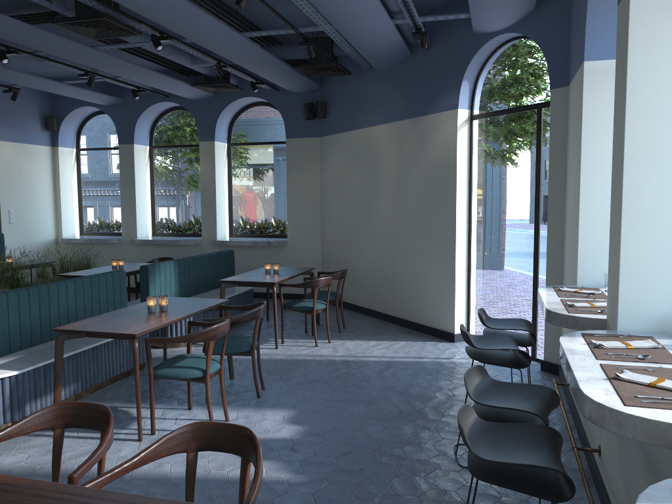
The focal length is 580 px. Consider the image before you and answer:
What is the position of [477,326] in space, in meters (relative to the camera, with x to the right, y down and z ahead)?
(1.64, 0.86, 6.75)

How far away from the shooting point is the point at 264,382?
5.35 meters

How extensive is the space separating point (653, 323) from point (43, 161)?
10546 mm

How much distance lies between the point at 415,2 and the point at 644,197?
4.60 meters

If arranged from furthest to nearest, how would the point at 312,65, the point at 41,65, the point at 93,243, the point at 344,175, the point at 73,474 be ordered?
the point at 93,243, the point at 41,65, the point at 344,175, the point at 312,65, the point at 73,474

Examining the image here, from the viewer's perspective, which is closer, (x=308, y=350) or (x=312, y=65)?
(x=308, y=350)

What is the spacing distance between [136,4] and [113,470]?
4321mm

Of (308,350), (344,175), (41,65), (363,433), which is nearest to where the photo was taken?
(363,433)

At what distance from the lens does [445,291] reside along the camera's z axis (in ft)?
22.6

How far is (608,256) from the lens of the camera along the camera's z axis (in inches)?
173

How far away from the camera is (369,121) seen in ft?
26.7

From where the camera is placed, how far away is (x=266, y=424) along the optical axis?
4.35 m

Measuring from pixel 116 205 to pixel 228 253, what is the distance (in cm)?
393

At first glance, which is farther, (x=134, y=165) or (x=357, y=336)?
(x=134, y=165)

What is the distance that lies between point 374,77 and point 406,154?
4.39 feet

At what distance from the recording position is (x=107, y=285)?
19.1 feet

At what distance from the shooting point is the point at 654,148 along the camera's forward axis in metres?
2.83

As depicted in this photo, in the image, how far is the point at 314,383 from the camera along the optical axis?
5.31 m

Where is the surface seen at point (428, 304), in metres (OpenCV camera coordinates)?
(1.15, 0.65, 7.18)

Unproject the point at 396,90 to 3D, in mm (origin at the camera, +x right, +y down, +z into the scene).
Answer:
(781, -2103, 7565)

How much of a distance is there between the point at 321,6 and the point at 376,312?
4.29 m

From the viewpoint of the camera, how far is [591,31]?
427cm

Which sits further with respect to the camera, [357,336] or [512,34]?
[357,336]
